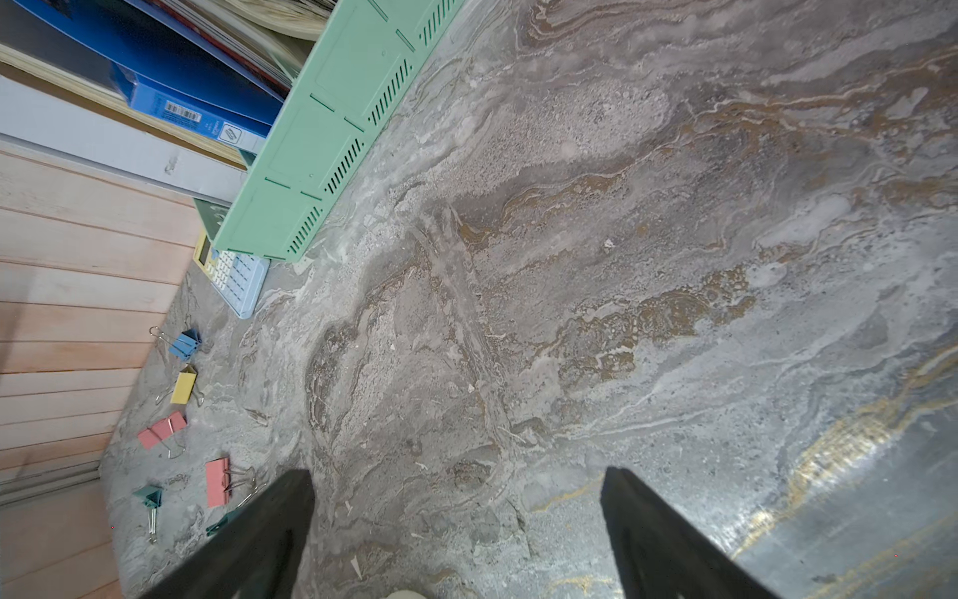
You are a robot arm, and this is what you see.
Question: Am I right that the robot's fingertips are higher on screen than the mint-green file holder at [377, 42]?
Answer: no

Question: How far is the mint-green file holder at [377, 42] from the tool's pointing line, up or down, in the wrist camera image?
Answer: 14 centimeters up

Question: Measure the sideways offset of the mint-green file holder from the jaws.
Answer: 7 centimeters to the left

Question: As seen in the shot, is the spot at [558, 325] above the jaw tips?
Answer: yes

